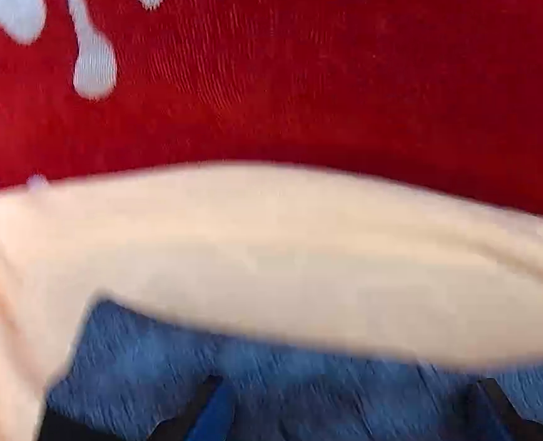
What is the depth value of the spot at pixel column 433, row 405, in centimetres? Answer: 10.1 centimetres
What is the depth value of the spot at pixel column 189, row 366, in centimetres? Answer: 12.2 centimetres
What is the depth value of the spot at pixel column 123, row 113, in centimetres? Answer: 15.6 centimetres
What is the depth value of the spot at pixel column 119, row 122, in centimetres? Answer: 15.9 centimetres
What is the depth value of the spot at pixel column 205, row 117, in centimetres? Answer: 15.4 centimetres
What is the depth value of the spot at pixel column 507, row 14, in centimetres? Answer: 9.9 centimetres
